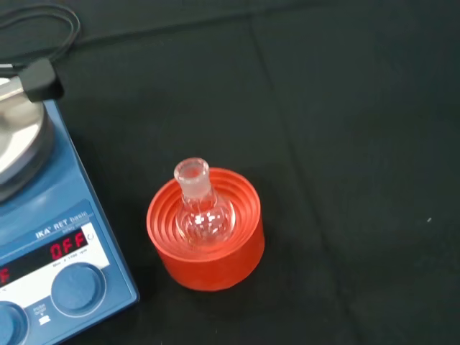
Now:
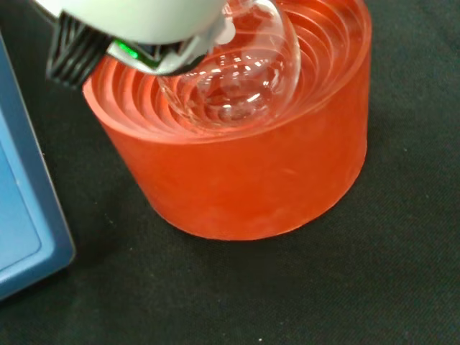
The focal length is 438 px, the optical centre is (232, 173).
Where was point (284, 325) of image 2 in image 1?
[225, 326]
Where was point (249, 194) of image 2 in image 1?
[212, 275]
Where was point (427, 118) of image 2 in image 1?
[291, 233]
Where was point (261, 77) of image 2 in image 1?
[217, 223]
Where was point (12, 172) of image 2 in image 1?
[115, 264]
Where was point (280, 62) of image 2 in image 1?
[226, 218]
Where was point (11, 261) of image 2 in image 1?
[118, 302]
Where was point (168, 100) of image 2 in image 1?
[179, 232]
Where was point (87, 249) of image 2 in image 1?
[140, 293]
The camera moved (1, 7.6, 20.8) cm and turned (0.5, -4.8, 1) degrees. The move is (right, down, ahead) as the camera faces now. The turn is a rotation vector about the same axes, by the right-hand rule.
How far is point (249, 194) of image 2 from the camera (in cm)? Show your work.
Same point in image 1: (212, 275)
Lens distortion: small
Corrected for the turn = (212, 275) rotated by (-0.5, 4.8, -1) degrees = (251, 279)
Parallax in y = 279 - 194 = 85 px
Pixels from centre = 279 - 173 = 106 px
Depth = (focal length · move down - pixels from centre · move ahead) / parallax = (438 · 7.6 - 106 · 20.8) / 85 = (3328.8 - 2204.8) / 85 = 1124 / 85 = 13.2 cm
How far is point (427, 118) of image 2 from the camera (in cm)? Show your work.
Same point in image 1: (291, 233)
Lens distortion: small
Corrected for the turn = (291, 233) rotated by (-0.5, 4.8, -1) degrees = (330, 236)
Parallax in y = 236 - 118 = 118 px
Pixels from centre = 236 - 173 = 63 px
Depth = (focal length · move down - pixels from centre · move ahead) / parallax = (438 · 7.6 - 63 · 20.8) / 118 = (3328.8 - 1310.4) / 118 = 2018.4 / 118 = 17.1 cm
